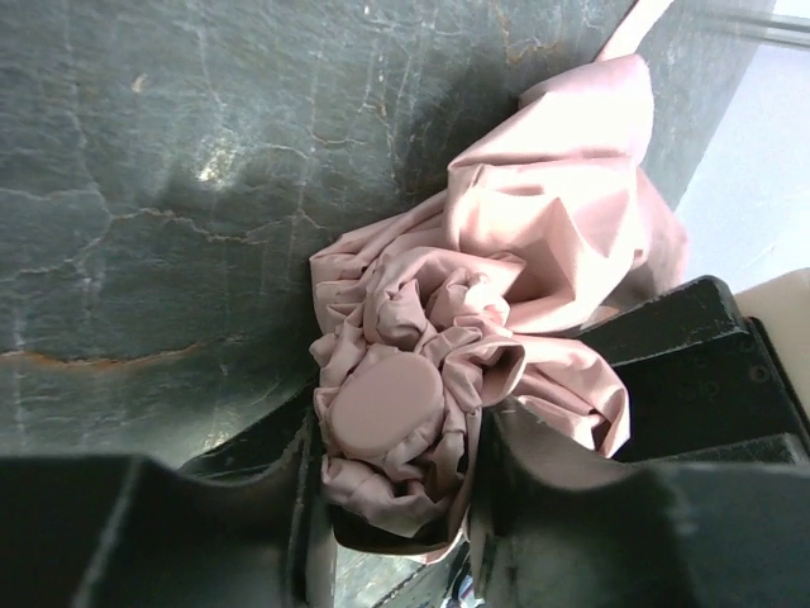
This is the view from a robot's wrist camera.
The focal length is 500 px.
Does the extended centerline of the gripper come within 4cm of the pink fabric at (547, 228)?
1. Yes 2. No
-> 2
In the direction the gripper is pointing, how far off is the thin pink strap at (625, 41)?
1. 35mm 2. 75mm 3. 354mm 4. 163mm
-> 4
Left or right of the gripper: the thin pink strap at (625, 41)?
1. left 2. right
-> 2
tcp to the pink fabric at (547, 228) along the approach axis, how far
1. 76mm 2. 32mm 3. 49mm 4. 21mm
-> 4
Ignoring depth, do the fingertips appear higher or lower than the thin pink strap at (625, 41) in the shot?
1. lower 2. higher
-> 1
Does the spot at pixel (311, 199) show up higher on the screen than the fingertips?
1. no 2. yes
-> 2
